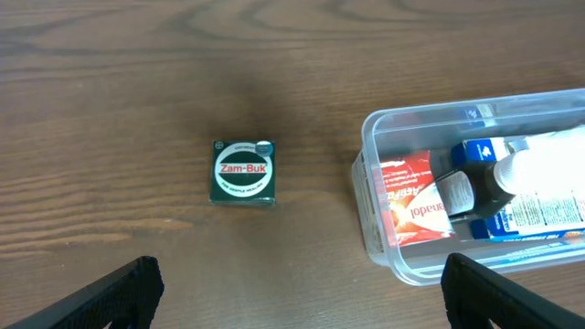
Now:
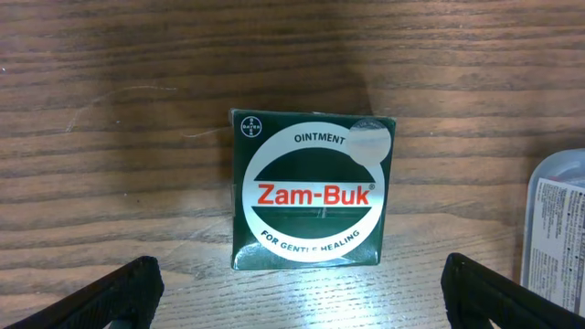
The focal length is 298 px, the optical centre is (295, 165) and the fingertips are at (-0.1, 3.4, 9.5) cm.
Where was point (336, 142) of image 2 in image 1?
[251, 148]
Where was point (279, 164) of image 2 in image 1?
[229, 157]
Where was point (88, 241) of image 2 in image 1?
[146, 206]
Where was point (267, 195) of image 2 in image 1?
[224, 168]
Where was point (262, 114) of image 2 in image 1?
[223, 140]
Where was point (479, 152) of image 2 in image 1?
[325, 161]
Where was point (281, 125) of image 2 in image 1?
[230, 144]
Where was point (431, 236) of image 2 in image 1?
[310, 201]
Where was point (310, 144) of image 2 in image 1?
[240, 150]
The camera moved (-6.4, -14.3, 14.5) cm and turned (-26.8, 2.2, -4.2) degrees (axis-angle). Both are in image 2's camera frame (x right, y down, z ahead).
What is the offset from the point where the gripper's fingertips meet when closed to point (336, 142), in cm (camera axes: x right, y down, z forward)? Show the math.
Same point in image 1: (251, 148)
Lens distortion: small
Corrected for the turn = (251, 148) rotated by (26.8, -2.2, 4.2) degrees = (238, -13)
Shift in y = -13 - 142 = -155 px
Pixels from centre = -13 - 165 = -178 px
Depth = (focal length * move down - pixels from centre * move ahead) / shift = (298 * (-14.3) - (-178) * 14.5) / (-155) = (-4261.4 - (-2581)) / (-155) = -1680.4 / (-155) = 10.8 cm
Right of the camera = (x - centre x) * depth / focal length = (336 - 295) * 10.8 / 298 = 1.5 cm
Down from the camera = (y - centre y) * depth / focal length = (142 - 165) * 10.8 / 298 = -0.8 cm
Offset = (right, down, depth) - fingertips = (1.5, -0.8, 10.8) - (-0.1, 3.4, 9.5) = (1.6, -4.2, 1.3) cm
Between the fingers? no
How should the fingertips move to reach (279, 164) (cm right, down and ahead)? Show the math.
Same point in image 1: (229, 157)
Lens distortion: small
Corrected for the turn = (229, 157) rotated by (26.8, -2.2, 4.2) degrees = (213, -3)
Shift in y = -3 - 164 = -167 px
Pixels from centre = -3 - 165 = -168 px
Depth = (focal length * move down - pixels from centre * move ahead) / shift = (298 * (-14.3) - (-168) * 14.5) / (-167) = (-4261.4 - (-2436)) / (-167) = -1825.4 / (-167) = 10.9 cm
Right of the camera = (x - centre x) * depth / focal length = (279 - 295) * 10.9 / 298 = -0.6 cm
Down from the camera = (y - centre y) * depth / focal length = (164 - 165) * 10.9 / 298 = 0.0 cm
Offset = (right, down, depth) - fingertips = (-0.6, 0.0, 10.9) - (-0.1, 3.4, 9.5) = (-0.5, -3.4, 1.4) cm
Between the fingers? no
